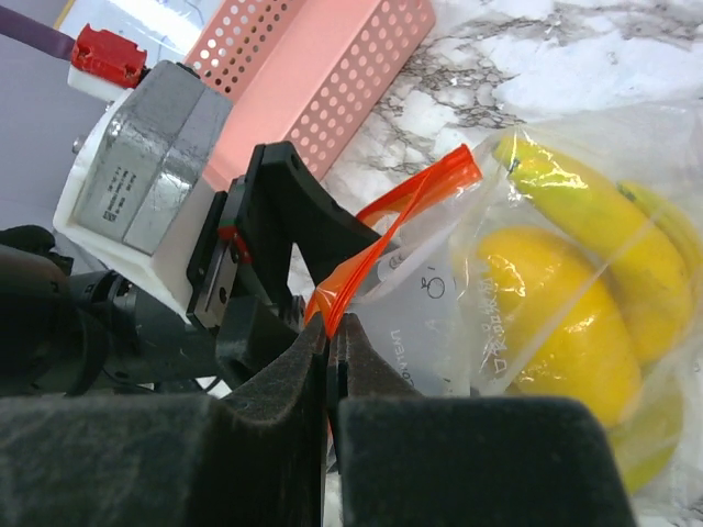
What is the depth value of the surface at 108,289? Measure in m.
Maybe 0.186 m.
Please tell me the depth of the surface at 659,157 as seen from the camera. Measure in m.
Roughly 0.300 m from the viewpoint.
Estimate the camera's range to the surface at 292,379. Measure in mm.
Its depth is about 87 mm.
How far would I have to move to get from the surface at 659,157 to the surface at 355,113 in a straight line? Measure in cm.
~25.6 cm
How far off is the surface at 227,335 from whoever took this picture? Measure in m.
Roughly 0.133 m from the viewpoint.
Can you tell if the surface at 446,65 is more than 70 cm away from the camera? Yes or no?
No
